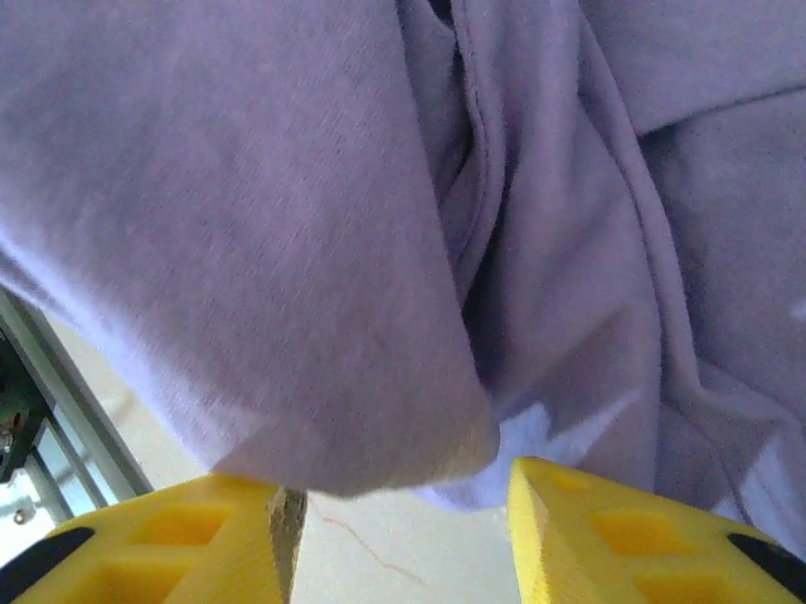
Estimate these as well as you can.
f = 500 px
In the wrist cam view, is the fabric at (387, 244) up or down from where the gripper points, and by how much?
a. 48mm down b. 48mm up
b.
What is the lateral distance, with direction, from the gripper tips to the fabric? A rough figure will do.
3mm to the left
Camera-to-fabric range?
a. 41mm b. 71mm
b.
